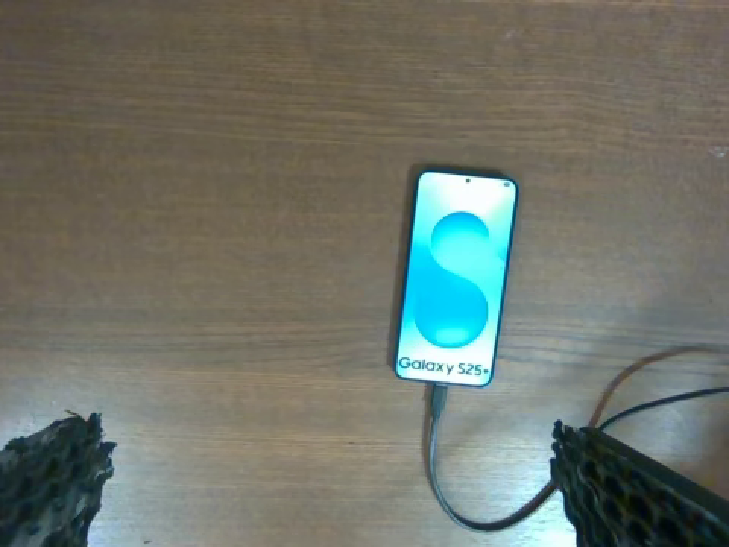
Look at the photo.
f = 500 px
Lining my fingers up with the phone @ (463, 221) takes a sideways move of nine centimetres right.
The approach-axis offset between the TCP and the phone @ (463, 221) is twenty-eight centimetres.
